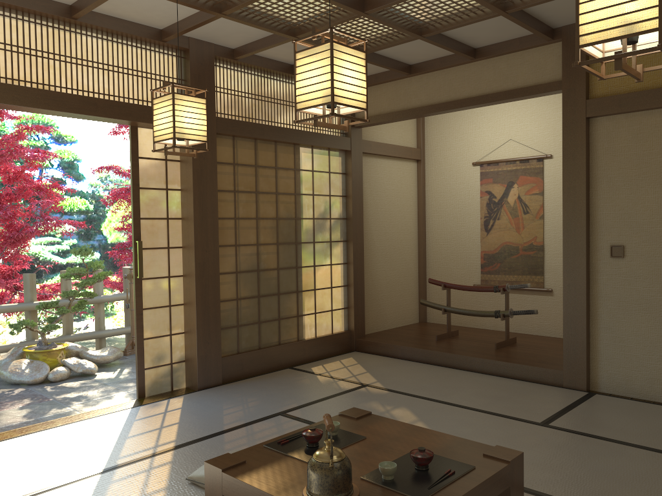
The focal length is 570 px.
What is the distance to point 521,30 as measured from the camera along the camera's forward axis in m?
4.79

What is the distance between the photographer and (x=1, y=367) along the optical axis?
566cm

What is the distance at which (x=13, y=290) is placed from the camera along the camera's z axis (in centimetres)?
721

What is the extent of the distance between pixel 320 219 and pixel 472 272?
2093mm

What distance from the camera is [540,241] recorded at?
20.8 ft

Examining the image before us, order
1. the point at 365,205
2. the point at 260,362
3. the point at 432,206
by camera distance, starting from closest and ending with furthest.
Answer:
the point at 260,362 → the point at 365,205 → the point at 432,206

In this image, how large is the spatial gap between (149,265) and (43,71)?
1.66 meters

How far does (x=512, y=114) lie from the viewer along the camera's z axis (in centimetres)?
652

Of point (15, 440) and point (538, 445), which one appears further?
point (15, 440)

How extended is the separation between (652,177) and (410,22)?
221cm

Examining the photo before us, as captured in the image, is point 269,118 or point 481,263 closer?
point 269,118

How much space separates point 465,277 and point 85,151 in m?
7.29

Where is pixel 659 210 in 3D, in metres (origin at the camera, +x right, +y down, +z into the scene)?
(2.49, -0.29, 4.33)

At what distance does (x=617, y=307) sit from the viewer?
4.57 m

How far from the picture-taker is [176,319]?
4.97 meters

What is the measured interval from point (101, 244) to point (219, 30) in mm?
7002

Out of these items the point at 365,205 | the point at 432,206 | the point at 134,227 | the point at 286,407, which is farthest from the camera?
the point at 432,206

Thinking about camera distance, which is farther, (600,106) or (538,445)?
(600,106)

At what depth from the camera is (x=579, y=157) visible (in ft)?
15.2

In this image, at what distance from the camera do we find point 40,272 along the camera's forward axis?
9.99 m

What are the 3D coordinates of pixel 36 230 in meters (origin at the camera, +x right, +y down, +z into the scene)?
(-3.48, -0.21, 6.77)

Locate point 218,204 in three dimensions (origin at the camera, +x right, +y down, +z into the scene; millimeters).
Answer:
(-1008, -392, 5150)

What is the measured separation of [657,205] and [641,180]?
22 cm
